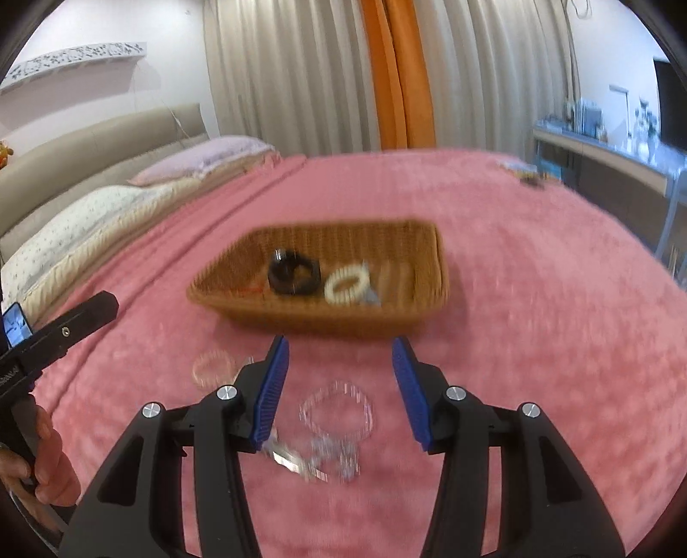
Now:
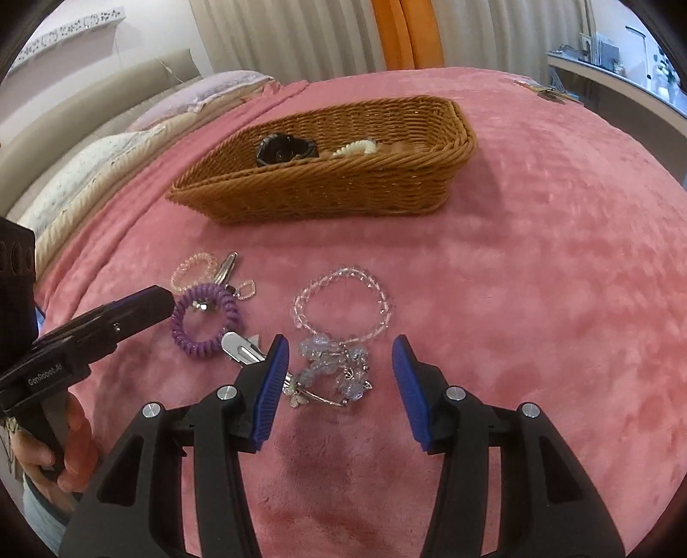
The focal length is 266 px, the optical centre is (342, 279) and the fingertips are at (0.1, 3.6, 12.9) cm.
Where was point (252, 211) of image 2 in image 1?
[262, 321]
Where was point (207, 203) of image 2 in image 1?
[225, 311]
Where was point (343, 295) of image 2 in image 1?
[339, 405]
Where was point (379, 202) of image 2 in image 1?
[369, 332]
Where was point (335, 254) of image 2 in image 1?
[332, 370]
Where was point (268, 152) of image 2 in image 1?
[277, 268]
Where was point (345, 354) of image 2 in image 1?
[341, 446]
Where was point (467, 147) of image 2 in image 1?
[440, 302]
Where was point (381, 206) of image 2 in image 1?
[370, 335]
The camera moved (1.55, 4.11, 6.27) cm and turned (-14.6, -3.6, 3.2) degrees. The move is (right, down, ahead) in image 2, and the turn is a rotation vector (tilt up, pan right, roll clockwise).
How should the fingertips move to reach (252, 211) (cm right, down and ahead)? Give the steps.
In image 1: (262, 321)
Lens distortion: too large to triangulate
Depth by eye ≈ 23.1 cm
Right of the camera ≈ -8.3 cm
Down from the camera ≈ -6.3 cm
From the fingertips = (right, down, depth) − fingertips = (-8.3, -6.3, 23.1) − (0.1, 3.6, 12.9) = (-8.4, -9.9, 10.2) cm
If I closed now, would that point be between the fingertips? no
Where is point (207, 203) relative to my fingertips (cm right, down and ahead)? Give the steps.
In image 1: (225, 311)
Lens distortion: too large to triangulate
Depth by eye ≈ 22.1 cm
Right of the camera ≈ -12.8 cm
Down from the camera ≈ -7.2 cm
From the fingertips = (right, down, depth) − fingertips = (-12.8, -7.2, 22.1) − (0.1, 3.6, 12.9) = (-12.9, -10.8, 9.2) cm
If I closed now, would that point be between the fingertips? no
